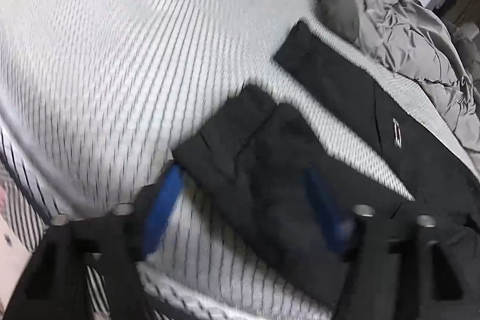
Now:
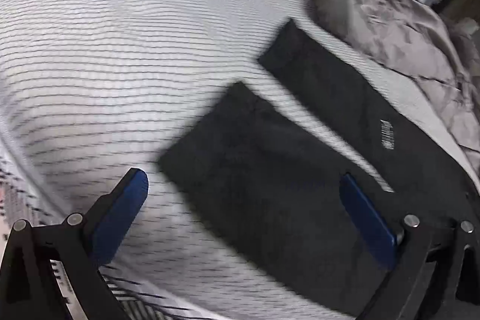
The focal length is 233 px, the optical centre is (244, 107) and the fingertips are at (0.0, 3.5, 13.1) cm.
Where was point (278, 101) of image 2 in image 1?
[295, 98]
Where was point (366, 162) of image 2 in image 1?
[380, 159]
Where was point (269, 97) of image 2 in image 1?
[286, 94]
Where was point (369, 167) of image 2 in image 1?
[383, 164]
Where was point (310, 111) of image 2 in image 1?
[326, 108]
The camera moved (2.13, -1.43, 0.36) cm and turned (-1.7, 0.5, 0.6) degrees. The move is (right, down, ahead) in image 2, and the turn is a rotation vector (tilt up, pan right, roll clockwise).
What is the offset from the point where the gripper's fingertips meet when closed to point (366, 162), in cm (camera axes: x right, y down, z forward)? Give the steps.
In image 1: (380, 159)
Lens distortion: too large to triangulate
Estimated depth ≈ 29.7 cm
Right of the camera ≈ 17.6 cm
Down from the camera ≈ 7.9 cm
Offset = (right, down, depth) − fingertips = (17.6, 7.9, 29.7) − (0.0, 3.5, 13.1) = (17.6, 4.4, 16.6) cm
Would the fingertips close on that exact spot? no
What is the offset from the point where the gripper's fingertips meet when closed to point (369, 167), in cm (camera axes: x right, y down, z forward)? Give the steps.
In image 1: (383, 164)
Lens distortion: too large to triangulate
Estimated depth ≈ 29.4 cm
Right of the camera ≈ 18.0 cm
Down from the camera ≈ 8.6 cm
Offset = (right, down, depth) − fingertips = (18.0, 8.6, 29.4) − (0.0, 3.5, 13.1) = (18.0, 5.1, 16.3) cm
Would the fingertips close on that exact spot? no
